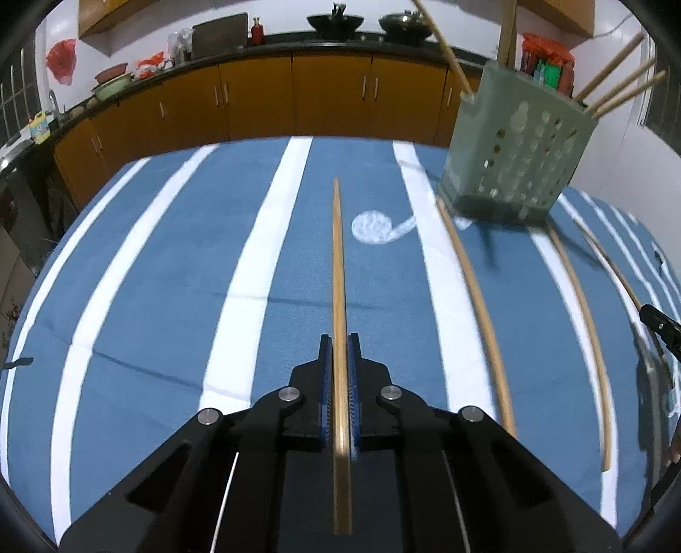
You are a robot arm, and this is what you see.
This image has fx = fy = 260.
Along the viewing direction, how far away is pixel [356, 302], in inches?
6.3 in
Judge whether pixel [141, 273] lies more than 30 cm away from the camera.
no
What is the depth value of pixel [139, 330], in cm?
13.7 cm
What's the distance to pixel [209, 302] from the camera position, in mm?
155 mm
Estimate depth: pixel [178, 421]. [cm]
10.6 cm
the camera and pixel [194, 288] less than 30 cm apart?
yes
